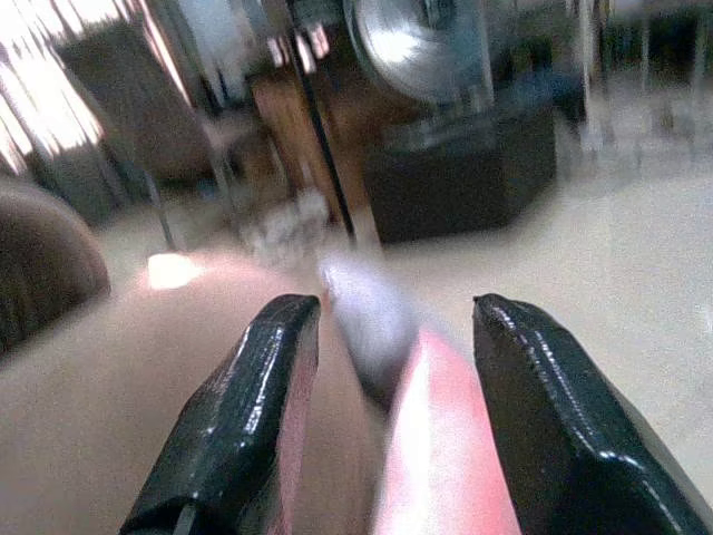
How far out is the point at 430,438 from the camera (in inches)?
13.54

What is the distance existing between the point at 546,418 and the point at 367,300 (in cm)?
49.3

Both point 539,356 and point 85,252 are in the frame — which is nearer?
point 539,356

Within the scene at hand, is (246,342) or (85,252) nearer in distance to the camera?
(246,342)

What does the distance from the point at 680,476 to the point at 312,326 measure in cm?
6.1

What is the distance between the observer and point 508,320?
0.083 m

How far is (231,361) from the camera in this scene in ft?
0.239

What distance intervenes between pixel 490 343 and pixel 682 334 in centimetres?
92.8

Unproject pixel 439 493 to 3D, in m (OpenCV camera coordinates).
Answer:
(0.055, 0.154, 0.311)

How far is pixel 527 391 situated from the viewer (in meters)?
0.072

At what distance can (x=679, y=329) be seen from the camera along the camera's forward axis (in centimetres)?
83.3

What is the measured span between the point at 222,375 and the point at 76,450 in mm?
410

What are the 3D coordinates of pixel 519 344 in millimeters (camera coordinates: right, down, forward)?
(27, 13, 76)

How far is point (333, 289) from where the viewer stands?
0.585 m

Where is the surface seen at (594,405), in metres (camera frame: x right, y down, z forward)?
(0.032, 0.018, 0.061)

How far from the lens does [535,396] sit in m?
0.069

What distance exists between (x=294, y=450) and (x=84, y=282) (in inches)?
31.52

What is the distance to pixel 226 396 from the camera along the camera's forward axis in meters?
0.064

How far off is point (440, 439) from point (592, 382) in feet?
0.994

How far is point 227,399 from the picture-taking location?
0.209 feet
